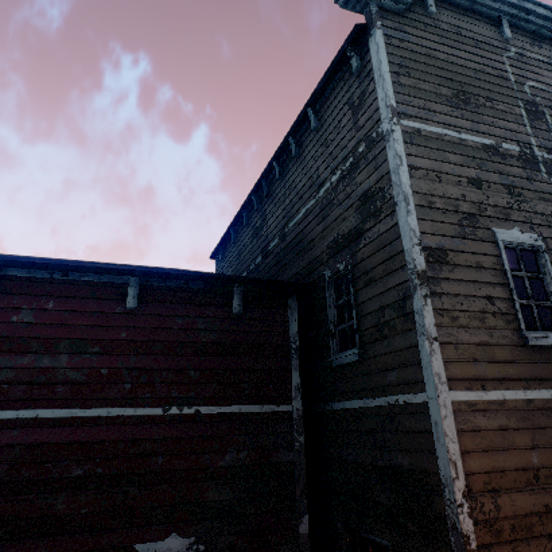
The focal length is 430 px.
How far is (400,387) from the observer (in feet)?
19.4

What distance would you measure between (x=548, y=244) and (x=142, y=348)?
6648 millimetres

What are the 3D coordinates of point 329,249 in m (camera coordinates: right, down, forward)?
(1.01, -0.53, 8.12)

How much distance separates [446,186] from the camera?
639 centimetres

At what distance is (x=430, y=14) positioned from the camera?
7.76m

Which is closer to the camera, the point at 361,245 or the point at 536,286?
the point at 361,245

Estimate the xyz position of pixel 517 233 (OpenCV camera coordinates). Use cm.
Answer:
(371, -68, 657)

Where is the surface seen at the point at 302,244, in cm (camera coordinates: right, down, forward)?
(58, -73, 935)

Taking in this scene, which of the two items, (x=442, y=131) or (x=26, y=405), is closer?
(x=26, y=405)

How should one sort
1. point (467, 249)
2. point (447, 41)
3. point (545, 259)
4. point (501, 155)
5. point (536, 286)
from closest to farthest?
point (467, 249), point (545, 259), point (501, 155), point (447, 41), point (536, 286)

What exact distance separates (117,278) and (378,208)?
4.39 m

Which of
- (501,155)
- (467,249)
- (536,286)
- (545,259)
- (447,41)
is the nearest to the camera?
(467,249)

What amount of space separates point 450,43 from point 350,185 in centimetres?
339

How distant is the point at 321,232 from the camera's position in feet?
27.8

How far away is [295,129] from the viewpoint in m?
9.82

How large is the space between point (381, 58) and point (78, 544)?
329 inches

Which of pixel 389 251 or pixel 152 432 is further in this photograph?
pixel 152 432

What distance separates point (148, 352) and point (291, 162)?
574 cm

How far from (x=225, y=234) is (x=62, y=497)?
412 inches

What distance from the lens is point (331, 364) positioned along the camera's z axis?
7722 mm

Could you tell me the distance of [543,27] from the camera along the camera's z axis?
29.1 feet

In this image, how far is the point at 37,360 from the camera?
648cm

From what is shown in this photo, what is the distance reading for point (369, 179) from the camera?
6904 millimetres
